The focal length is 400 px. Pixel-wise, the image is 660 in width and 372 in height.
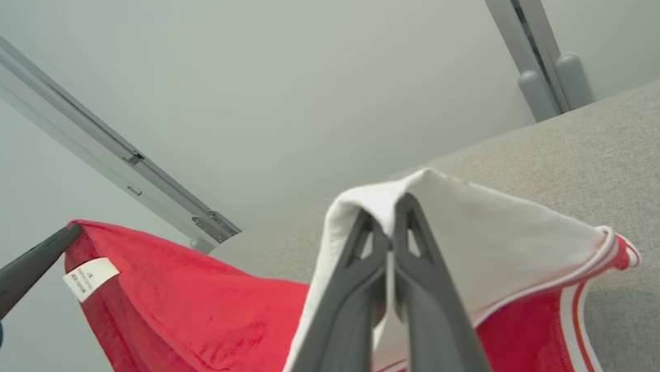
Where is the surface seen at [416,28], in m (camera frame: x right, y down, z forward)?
(0.160, -0.292, 0.722)

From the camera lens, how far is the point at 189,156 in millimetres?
1151

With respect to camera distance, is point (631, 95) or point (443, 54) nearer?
point (631, 95)

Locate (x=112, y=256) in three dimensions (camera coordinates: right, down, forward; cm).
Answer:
(-16.6, 5.4, 32.8)

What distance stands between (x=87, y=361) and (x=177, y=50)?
0.696 meters

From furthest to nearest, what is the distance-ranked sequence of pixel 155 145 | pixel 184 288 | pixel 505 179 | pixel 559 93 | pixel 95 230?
pixel 155 145 → pixel 559 93 → pixel 505 179 → pixel 95 230 → pixel 184 288

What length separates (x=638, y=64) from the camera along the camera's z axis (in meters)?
0.642

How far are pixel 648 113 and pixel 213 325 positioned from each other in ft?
1.315

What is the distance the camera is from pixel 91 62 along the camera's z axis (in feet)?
3.306

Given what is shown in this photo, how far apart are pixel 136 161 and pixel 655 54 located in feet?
4.118

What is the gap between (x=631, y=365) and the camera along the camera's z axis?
21.2 centimetres

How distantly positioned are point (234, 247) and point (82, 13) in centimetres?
66.9

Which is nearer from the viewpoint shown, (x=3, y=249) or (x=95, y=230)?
(x=95, y=230)

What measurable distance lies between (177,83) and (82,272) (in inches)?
29.53

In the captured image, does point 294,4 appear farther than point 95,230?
Yes

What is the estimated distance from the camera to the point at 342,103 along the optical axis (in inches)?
34.91

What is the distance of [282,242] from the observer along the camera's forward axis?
0.568 m

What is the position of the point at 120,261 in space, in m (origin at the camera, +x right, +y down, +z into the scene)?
(-0.158, 0.057, 0.324)

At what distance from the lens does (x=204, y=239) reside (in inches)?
47.41

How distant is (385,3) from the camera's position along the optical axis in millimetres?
708

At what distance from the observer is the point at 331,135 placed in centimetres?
95.9

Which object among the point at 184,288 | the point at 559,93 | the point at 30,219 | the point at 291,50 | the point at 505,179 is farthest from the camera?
the point at 30,219

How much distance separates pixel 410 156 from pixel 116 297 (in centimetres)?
72.2
